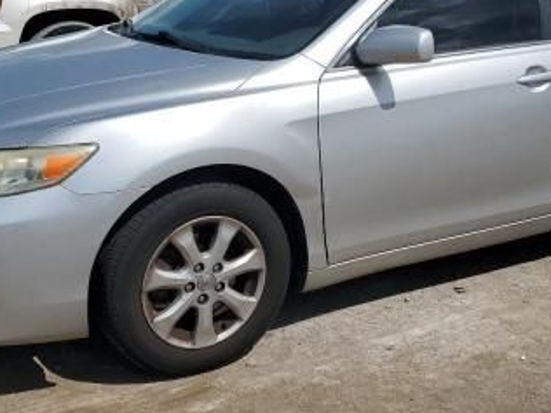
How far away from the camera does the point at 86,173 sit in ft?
11.1

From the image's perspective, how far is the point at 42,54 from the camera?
4.28 meters

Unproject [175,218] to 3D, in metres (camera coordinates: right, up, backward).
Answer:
(-0.34, -0.04, -3.52)

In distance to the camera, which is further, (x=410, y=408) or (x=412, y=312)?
(x=412, y=312)

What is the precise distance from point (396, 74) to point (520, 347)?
1.19m

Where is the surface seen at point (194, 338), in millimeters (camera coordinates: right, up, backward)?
(-291, -477, -3702)

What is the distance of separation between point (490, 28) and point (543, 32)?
0.30 m

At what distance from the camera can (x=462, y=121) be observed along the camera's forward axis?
163 inches

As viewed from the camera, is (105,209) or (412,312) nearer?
(105,209)

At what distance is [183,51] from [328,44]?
62 centimetres

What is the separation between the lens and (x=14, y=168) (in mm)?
3376

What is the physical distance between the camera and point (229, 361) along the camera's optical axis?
382 centimetres

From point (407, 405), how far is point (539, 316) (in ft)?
3.45

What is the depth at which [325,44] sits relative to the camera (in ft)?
12.9

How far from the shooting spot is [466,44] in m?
4.27

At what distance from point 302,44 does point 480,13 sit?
90 cm

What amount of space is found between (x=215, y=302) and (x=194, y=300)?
9 centimetres

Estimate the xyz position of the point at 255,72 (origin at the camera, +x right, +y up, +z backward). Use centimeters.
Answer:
(-7, 50, -379)

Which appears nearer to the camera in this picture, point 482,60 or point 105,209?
point 105,209

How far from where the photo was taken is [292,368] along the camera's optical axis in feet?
12.6

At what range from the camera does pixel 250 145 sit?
363cm
